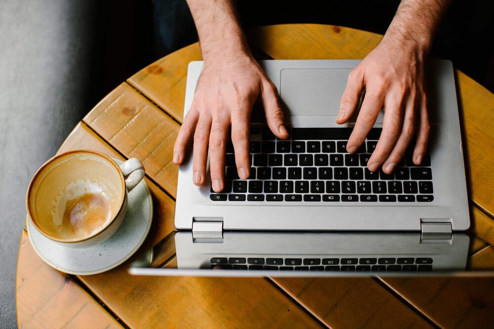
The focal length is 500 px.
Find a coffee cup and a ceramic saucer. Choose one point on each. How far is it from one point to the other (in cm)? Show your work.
Coffee cup: at (81, 197), depth ~ 57.3 cm
Ceramic saucer: at (106, 248), depth ~ 54.8 cm
Offset across the image ~ 6.4 cm
Depth offset = 57.3 - 54.8 = 2.5 cm
Distance = sqrt(offset across the image**2 + depth offset**2) = sqrt(6.4**2 + 2.5**2) = 6.9 cm
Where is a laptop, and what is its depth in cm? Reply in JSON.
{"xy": [325, 190], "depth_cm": 56.3}
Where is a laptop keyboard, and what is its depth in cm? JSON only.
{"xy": [322, 170], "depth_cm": 57.0}
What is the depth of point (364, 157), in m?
0.58
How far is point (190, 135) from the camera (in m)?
0.60
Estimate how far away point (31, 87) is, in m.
0.76
